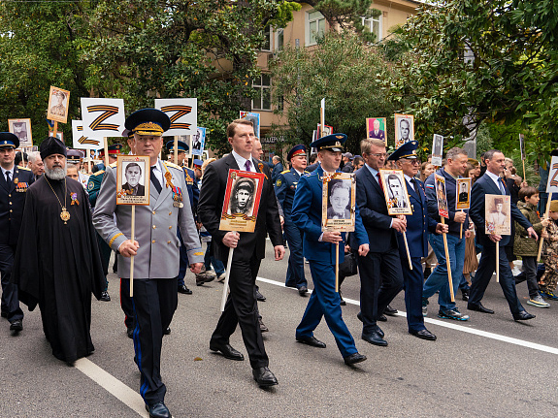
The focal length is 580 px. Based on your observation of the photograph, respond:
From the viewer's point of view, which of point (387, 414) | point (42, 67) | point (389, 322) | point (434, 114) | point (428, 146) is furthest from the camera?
point (42, 67)

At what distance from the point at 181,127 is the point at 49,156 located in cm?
255

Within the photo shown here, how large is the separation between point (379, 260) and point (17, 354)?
3.74 metres

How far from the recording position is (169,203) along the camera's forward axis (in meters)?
4.47

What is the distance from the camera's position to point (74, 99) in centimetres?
2814

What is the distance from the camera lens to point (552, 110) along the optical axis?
9.52m

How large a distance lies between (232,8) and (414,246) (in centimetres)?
1693

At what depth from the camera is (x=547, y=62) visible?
10.5 metres

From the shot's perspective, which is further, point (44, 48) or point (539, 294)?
point (44, 48)

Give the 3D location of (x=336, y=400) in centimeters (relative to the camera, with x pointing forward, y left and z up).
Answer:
(448, -44, -147)

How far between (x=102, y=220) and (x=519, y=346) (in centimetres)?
447

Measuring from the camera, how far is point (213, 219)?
197 inches

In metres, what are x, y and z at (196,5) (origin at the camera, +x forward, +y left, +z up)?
(20.48, 2.95, 7.26)

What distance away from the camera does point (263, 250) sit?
5149 mm

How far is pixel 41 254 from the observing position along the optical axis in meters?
5.36

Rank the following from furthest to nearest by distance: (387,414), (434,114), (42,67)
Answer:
(42,67)
(434,114)
(387,414)

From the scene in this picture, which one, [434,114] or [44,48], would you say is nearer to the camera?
[434,114]

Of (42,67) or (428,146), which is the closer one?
(428,146)

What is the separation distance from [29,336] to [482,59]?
9.94 meters

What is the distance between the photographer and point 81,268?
5471mm

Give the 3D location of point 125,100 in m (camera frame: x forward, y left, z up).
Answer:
(26.04, 7.00, 4.96)

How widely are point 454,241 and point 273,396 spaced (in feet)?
12.8

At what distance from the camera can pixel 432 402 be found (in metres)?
4.52
